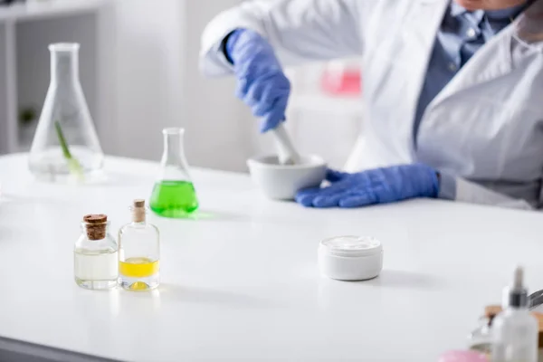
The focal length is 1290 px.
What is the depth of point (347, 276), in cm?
141.8
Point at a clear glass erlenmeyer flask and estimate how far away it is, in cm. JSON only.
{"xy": [65, 123], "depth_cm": 178.7}
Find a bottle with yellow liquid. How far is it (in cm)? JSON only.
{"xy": [138, 252], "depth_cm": 139.3}
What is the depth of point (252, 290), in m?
1.39
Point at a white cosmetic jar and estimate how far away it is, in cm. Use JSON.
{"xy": [350, 258], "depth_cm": 141.2}
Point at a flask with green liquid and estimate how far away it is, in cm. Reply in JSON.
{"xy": [174, 180], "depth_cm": 166.0}
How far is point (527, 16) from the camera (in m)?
1.83
